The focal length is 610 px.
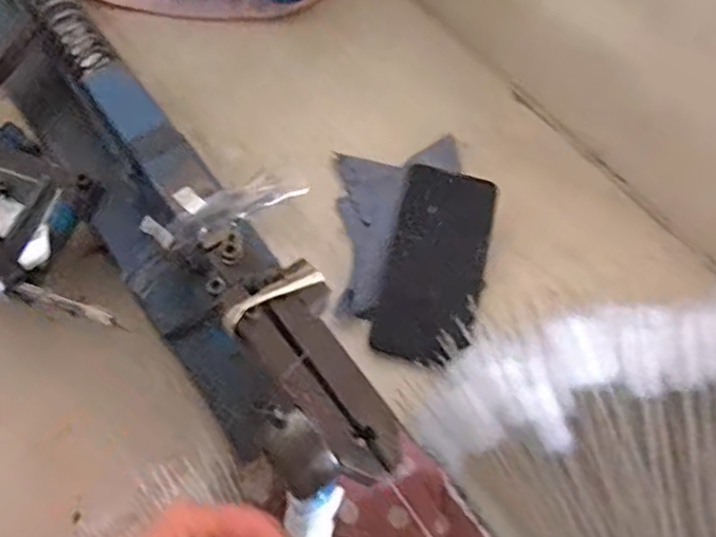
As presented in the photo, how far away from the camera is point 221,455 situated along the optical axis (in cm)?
40.8

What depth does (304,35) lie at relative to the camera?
621mm

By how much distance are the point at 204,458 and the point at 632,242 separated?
398 millimetres

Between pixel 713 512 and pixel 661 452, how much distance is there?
0.048m

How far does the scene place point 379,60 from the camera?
1.997 feet

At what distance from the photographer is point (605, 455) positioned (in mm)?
427

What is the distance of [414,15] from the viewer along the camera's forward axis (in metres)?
0.628

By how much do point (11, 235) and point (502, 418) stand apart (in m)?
0.331

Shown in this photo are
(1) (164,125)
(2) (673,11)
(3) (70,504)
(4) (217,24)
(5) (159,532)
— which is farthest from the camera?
(4) (217,24)

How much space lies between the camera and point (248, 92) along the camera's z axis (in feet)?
1.883

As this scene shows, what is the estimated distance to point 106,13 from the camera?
1.896ft

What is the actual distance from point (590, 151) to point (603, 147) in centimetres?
1.3

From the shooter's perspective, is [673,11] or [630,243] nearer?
[673,11]

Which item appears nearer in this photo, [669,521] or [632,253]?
[669,521]

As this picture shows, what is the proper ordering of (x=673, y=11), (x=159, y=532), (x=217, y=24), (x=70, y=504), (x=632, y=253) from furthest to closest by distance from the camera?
(x=217, y=24)
(x=632, y=253)
(x=673, y=11)
(x=70, y=504)
(x=159, y=532)

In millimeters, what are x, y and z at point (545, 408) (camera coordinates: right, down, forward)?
(114, 87, 407)

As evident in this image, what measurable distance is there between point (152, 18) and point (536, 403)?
51.1cm

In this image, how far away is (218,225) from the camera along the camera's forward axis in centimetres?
33.1

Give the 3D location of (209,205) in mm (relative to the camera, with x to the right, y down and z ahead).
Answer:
(-81, -34, 324)

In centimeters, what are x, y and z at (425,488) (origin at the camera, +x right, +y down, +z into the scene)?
(3.9, 13.3, 38.5)

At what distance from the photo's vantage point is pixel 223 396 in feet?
1.374

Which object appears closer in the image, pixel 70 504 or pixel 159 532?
pixel 159 532

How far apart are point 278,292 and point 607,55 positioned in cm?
38.6
